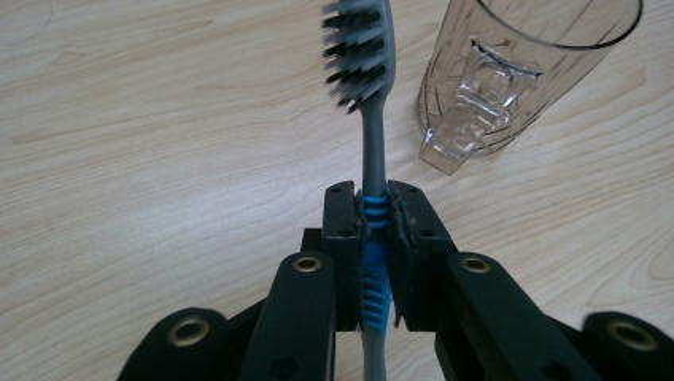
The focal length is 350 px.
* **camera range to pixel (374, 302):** 9.5 centimeters
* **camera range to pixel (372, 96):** 8.7 centimeters
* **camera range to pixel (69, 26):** 25.2 centimeters
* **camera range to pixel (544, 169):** 23.0 centimeters
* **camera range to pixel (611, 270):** 20.7 centimeters
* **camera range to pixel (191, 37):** 25.5 centimeters
